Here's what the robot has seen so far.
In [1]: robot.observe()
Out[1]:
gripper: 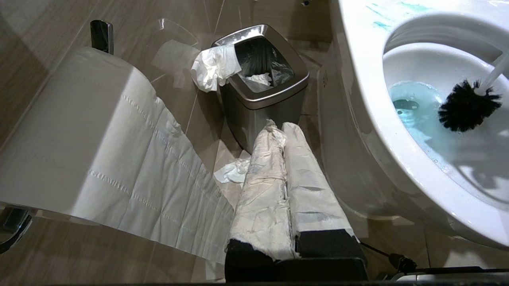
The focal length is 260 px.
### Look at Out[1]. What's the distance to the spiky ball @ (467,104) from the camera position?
~50.2 centimeters.

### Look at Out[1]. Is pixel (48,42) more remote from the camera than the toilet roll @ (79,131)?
Yep.

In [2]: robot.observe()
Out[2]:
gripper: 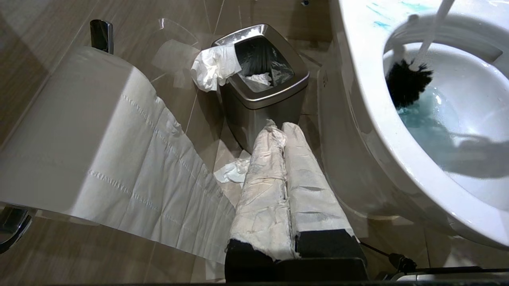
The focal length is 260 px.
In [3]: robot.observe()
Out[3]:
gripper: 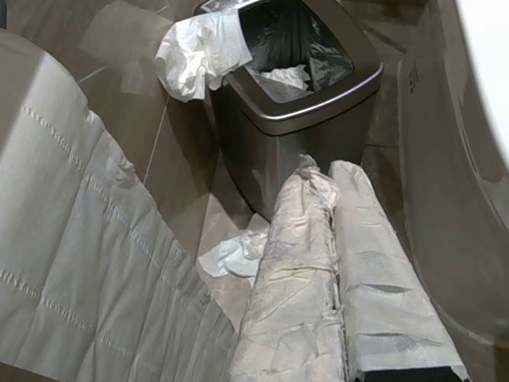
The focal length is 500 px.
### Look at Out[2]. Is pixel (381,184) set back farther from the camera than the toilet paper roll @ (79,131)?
Yep.

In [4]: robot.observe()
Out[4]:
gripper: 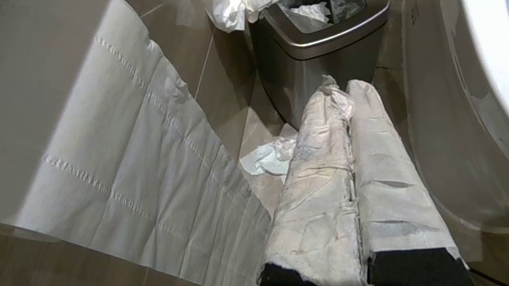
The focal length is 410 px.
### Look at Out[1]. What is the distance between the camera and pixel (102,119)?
~15.7 centimeters.

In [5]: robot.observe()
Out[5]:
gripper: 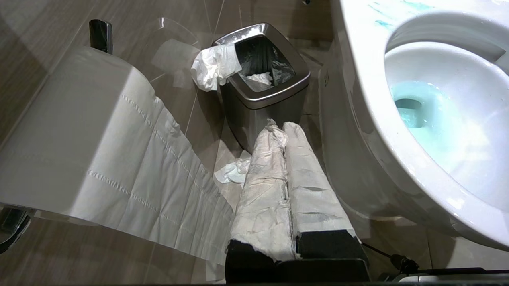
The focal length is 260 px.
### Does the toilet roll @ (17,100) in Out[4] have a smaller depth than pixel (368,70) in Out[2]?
Yep.

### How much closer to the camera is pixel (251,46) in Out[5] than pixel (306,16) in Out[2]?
35.6 centimeters.

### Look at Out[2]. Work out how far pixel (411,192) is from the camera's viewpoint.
~34.6 centimeters.

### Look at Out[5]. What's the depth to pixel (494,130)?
~49.1 centimeters.

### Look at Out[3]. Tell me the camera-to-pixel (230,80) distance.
~58.9 centimeters.

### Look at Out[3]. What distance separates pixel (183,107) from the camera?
~67.4 centimeters.

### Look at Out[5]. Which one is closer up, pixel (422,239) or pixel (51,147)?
Pixel (51,147).

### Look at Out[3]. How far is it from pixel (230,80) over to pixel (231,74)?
~1.0 centimeters.

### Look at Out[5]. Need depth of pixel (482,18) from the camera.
~48.0 centimeters.

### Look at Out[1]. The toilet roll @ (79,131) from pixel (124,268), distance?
~28.2 centimeters.

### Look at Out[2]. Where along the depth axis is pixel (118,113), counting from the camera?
~16.3 centimeters.

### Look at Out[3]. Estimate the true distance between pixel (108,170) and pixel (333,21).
~48.2 centimeters.

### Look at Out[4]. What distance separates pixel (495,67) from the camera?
~35.5 centimeters.

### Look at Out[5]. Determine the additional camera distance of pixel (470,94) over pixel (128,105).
~36.5 centimeters.

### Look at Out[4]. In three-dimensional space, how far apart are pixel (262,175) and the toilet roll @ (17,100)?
~65.0 centimeters.

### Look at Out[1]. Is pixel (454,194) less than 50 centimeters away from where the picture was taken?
Yep.

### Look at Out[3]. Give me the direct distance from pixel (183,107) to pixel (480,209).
~39.8 centimeters.

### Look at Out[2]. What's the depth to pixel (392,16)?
~48.2 centimeters.

